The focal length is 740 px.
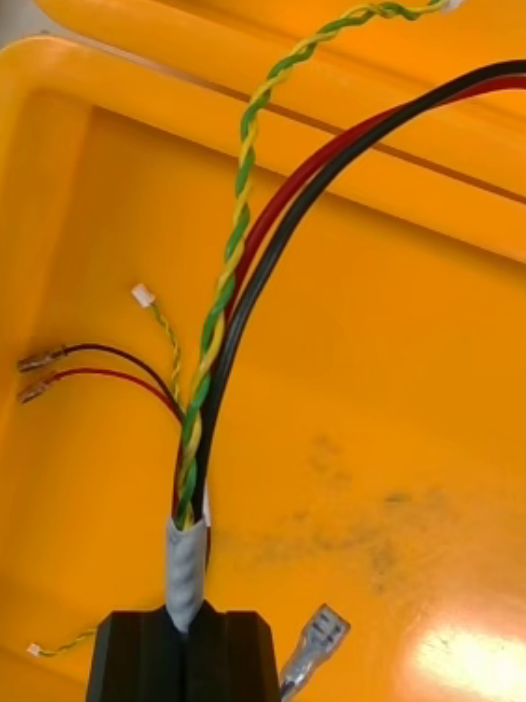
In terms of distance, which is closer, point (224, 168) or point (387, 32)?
point (387, 32)

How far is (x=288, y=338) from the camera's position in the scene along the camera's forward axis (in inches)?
11.28

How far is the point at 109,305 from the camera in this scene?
28.7 cm

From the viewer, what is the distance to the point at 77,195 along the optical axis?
27.2 cm

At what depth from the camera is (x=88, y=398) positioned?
0.302 m

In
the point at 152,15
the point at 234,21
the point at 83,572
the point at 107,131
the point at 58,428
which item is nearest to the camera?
the point at 152,15

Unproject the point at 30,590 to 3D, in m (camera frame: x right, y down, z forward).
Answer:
(-0.107, 0.110, 0.342)

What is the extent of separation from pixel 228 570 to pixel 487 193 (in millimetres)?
201

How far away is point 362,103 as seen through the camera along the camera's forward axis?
193 mm

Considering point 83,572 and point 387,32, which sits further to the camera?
point 83,572

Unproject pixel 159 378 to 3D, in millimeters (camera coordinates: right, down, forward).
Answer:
(-42, 11, 295)

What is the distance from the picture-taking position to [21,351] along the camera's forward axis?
11.56 inches

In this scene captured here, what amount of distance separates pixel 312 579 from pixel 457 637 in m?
0.065

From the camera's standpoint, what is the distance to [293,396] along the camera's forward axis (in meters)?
0.295

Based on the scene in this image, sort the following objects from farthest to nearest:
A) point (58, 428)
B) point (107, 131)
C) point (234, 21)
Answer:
1. point (58, 428)
2. point (107, 131)
3. point (234, 21)

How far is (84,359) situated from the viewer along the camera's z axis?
0.296m

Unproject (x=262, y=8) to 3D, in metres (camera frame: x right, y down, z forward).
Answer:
(0.000, -0.117, 0.243)

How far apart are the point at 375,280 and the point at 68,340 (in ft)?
0.404

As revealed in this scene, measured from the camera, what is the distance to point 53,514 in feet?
1.068

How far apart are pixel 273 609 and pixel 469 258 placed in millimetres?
172

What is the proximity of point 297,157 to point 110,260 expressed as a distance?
10.8cm

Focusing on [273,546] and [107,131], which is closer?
[107,131]

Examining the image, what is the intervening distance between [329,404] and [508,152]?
0.129m
